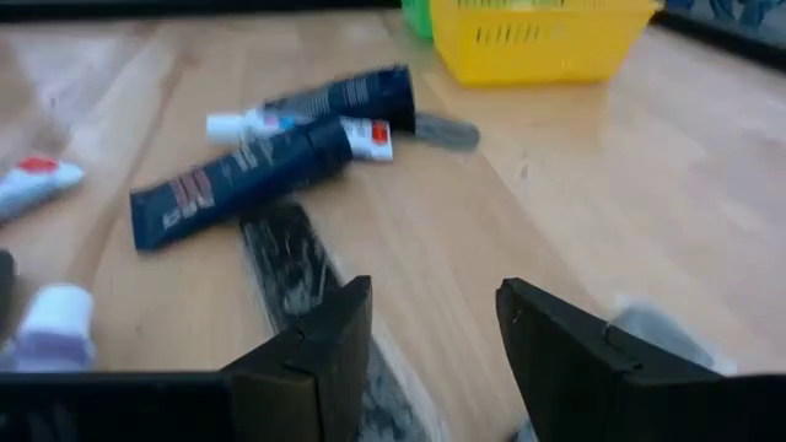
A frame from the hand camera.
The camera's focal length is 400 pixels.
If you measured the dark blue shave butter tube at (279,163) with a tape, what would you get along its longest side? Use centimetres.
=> It comes to about 10.3 cm.
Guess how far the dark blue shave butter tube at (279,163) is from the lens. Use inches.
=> That's 7.1 in.
